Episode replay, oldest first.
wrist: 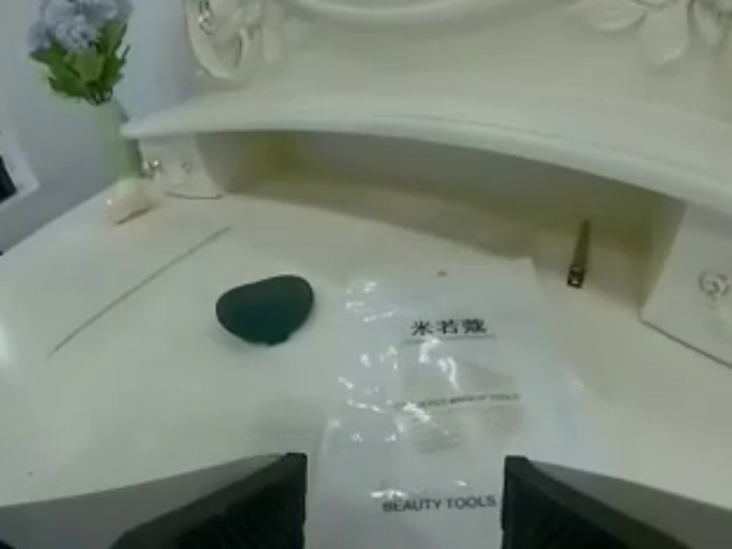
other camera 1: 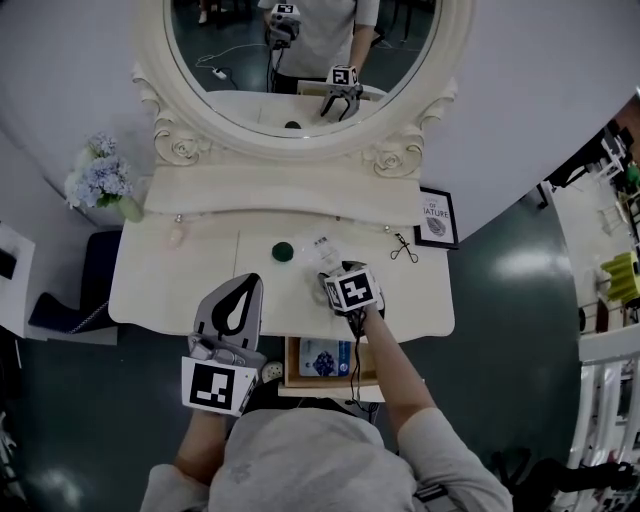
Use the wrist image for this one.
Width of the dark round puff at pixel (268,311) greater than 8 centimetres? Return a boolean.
False
